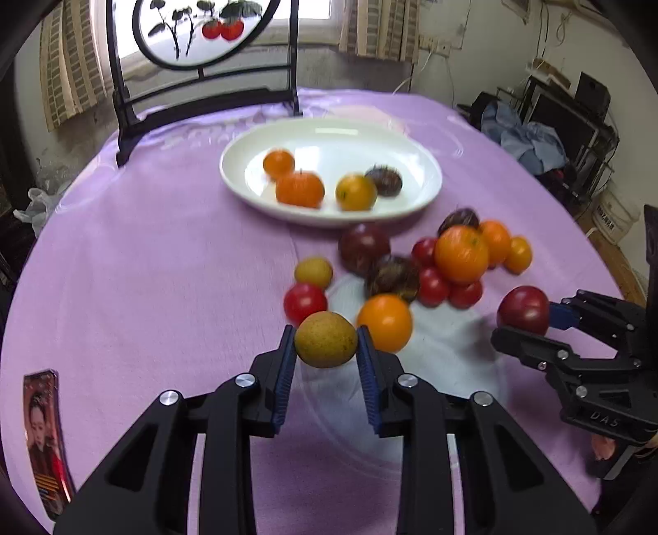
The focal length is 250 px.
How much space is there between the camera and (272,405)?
72 mm

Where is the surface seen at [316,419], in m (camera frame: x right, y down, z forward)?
(-0.006, 0.090, 0.135)

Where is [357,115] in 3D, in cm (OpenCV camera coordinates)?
(6.2, -29.5, 41.1)

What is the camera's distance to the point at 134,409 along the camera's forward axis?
0.120 m

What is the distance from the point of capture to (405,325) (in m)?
0.139

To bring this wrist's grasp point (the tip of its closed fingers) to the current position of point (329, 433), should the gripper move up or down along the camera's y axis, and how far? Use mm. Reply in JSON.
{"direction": "down", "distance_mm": 63}

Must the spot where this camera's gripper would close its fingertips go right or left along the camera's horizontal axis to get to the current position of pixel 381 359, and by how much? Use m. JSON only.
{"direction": "right", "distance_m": 0.022}

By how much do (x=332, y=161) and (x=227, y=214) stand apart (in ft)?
0.499

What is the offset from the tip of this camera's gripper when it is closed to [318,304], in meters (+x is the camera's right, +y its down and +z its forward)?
(-0.004, -0.013, 0.031)

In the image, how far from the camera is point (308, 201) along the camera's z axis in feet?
0.701

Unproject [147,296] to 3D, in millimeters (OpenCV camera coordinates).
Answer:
(-150, 22, 174)

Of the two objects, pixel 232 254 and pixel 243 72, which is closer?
pixel 232 254

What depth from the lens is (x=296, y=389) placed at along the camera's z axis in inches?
5.77

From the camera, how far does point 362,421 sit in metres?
0.135

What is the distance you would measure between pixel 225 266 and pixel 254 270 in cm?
2.6

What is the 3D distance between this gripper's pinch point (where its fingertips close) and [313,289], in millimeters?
43

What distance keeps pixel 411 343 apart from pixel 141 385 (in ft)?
0.653

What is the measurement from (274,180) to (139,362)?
0.734 feet

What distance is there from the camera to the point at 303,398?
5.64 inches

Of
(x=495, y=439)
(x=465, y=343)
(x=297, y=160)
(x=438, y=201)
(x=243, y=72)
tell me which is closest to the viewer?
(x=495, y=439)

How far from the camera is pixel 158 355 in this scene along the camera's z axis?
0.483 ft

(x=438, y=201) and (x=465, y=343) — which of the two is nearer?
(x=465, y=343)

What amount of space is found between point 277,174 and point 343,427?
23.5cm

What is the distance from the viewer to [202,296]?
7.12 inches

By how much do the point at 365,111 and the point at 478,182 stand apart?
26.1cm

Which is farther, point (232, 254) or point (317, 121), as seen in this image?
point (317, 121)

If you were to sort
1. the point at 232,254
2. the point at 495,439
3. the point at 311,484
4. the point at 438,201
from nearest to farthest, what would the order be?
the point at 495,439, the point at 311,484, the point at 232,254, the point at 438,201
